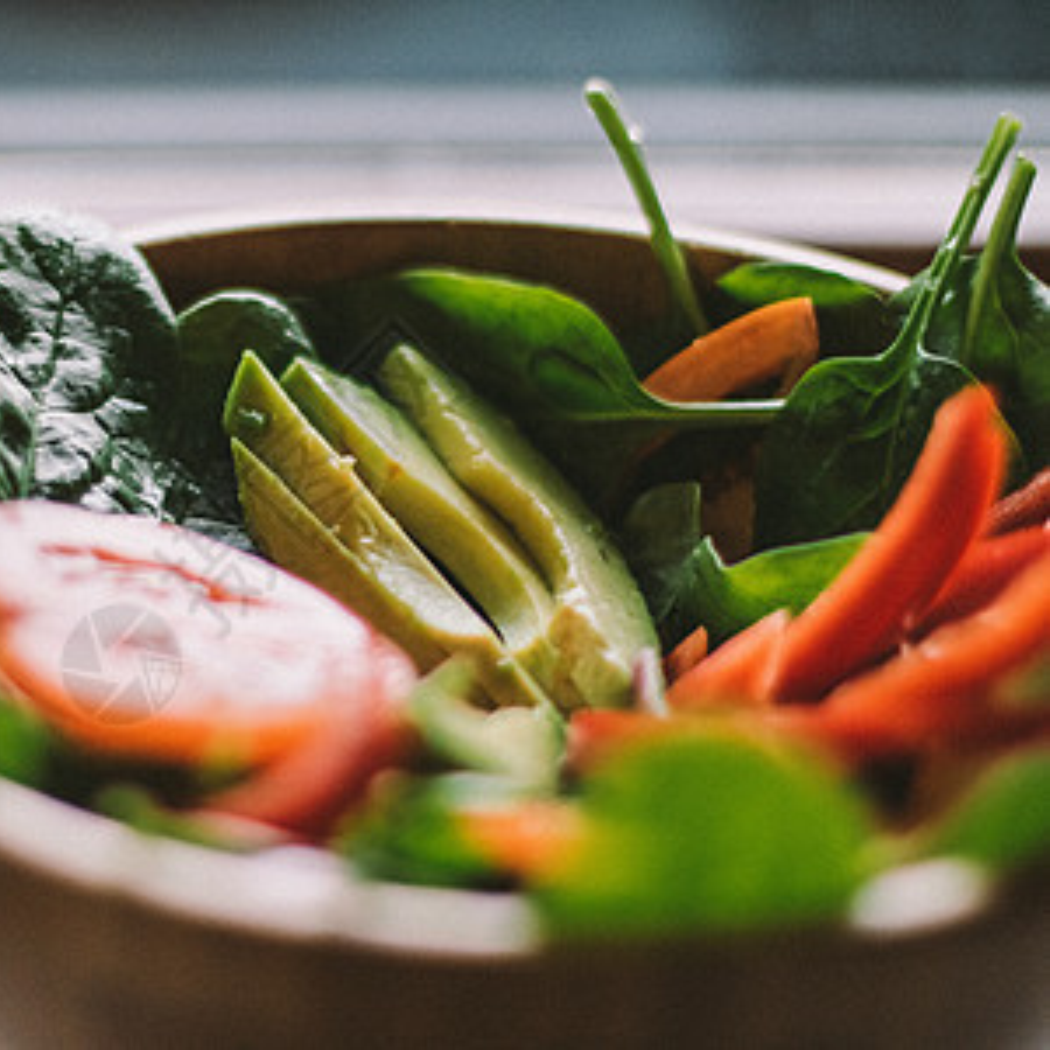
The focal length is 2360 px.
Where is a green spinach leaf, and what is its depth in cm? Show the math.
Location: (533, 365)
Endpoints: (341, 288), (757, 425)
Size in the image = √((757 − 341)² + (425 − 288)²) = 438 px
Actual size ≈ 7.1 cm
Distance from the camera = focal length × actual size / size in the image = 2360 × 7.1 / 438 = 38.3 cm
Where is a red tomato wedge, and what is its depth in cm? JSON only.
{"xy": [180, 652], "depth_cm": 30.8}
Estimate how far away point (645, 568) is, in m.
0.37
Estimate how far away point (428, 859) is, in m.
0.26
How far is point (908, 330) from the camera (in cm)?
36.1
